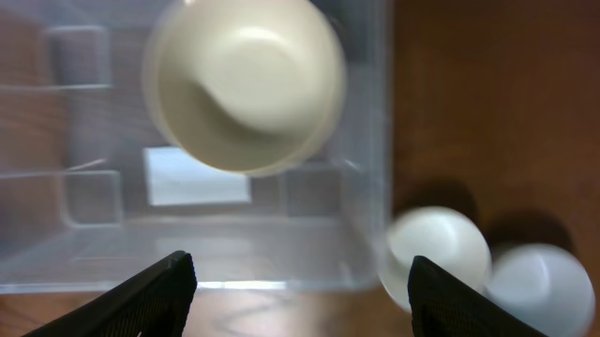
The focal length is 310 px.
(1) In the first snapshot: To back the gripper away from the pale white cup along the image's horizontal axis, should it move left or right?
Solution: Left.
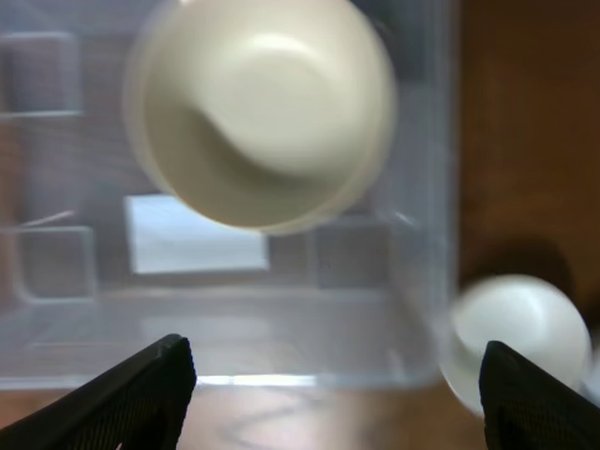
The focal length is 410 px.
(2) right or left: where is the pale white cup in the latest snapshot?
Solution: Right.
